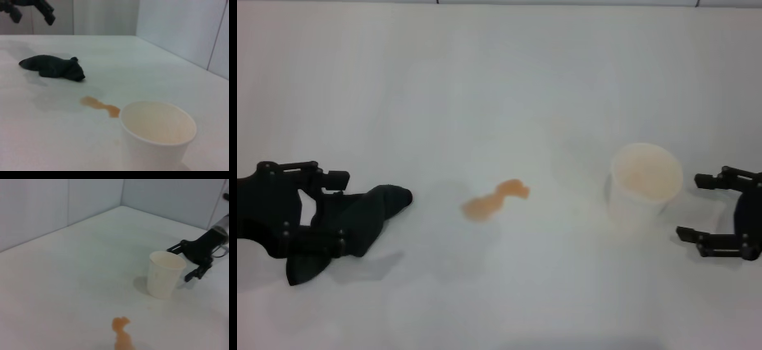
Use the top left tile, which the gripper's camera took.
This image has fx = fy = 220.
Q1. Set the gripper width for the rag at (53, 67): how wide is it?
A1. about 4.6 cm

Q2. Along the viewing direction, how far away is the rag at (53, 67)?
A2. about 43.4 cm

